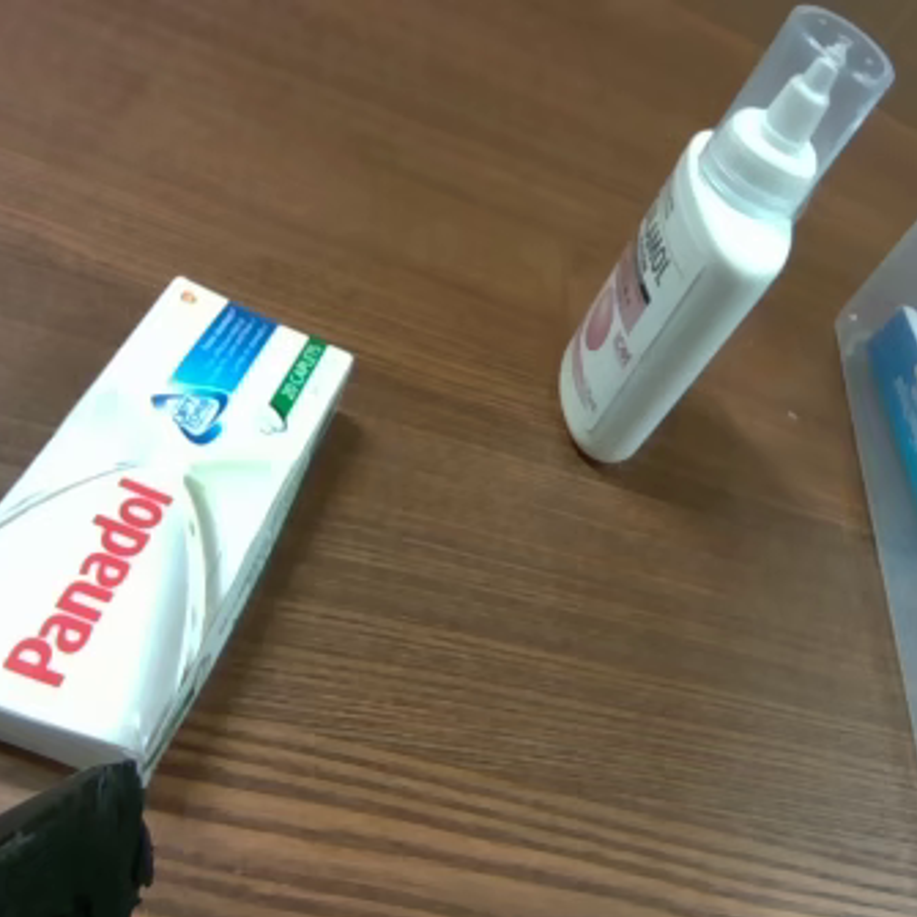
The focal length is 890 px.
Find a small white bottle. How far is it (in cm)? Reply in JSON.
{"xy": [702, 261], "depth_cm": 23.3}
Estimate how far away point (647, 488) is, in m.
0.303
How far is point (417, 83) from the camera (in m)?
0.381
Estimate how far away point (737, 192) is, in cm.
23.1
